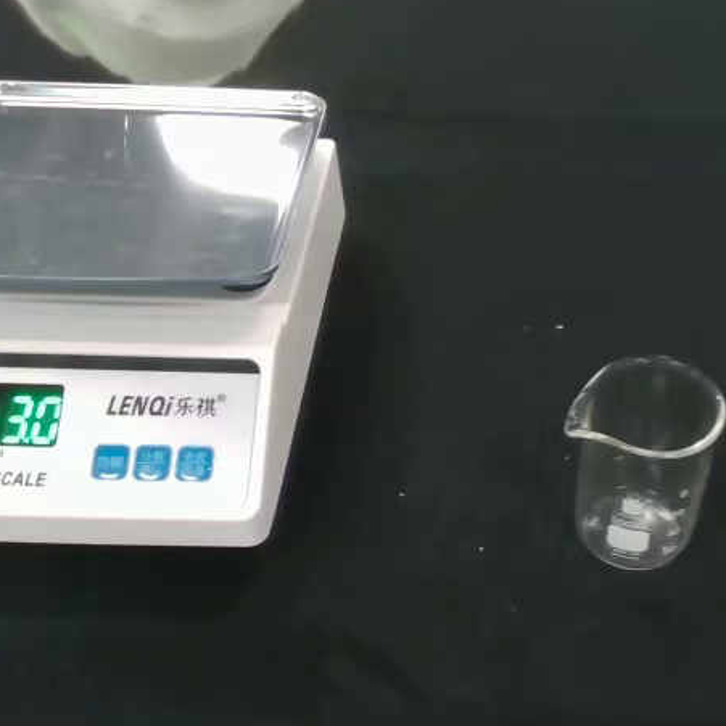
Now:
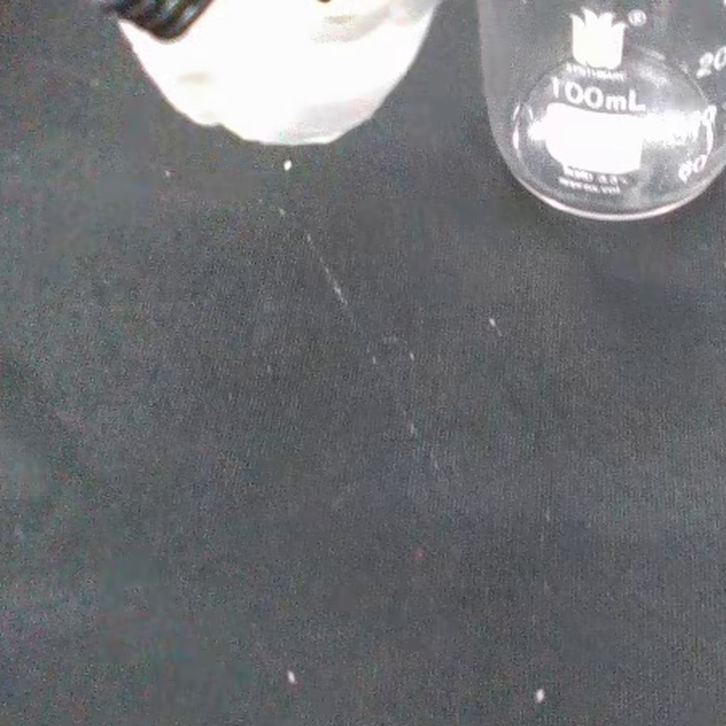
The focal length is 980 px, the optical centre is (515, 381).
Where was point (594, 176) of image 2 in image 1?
[626, 552]
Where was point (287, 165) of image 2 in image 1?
[483, 545]
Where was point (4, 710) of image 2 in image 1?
out of view
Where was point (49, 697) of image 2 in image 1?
out of view
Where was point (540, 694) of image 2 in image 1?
out of view
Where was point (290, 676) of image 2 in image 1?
out of view
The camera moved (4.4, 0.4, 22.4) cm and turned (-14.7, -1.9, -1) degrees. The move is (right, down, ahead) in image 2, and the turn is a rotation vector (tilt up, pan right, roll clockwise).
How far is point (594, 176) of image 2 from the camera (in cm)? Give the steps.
Match in image 1: (626, 552)
Lens distortion: small
Corrected for the turn = (626, 552) rotated by (14.7, 1.9, 1) degrees = (657, 301)
Disparity in y = 301 − 176 = 125 px
Pixels from centre = 301 − 381 = -80 px
Depth = (focal length × move down − pixels from centre × move ahead) / disparity = (980 × 0.4 − (-80) × 22.4) / 125 = (392 − (-1792)) / 125 = 2184 / 125 = 17.5 cm
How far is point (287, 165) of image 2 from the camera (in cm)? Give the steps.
Match in image 1: (483, 545)
Lens distortion: small
Corrected for the turn = (483, 545) rotated by (14.7, 1.9, 1) degrees = (515, 291)
Disparity in x = 515 − 287 = 228 px
Pixels from centre = 515 − 515 = 0 px
Depth = (focal length × move right − pixels from centre × move ahead) / disparity = (980 × 4.4 − 0 × 22.4) / 228 = (4312 − 0) / 228 = 4312 / 228 = 18.9 cm
